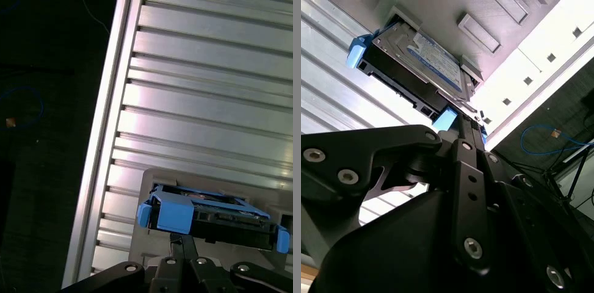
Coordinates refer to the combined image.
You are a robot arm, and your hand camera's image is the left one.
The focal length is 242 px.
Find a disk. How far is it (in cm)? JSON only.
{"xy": [213, 214], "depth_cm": 19.2}
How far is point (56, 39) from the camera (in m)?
1.192
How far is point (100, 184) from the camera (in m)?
0.347
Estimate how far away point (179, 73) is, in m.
0.351
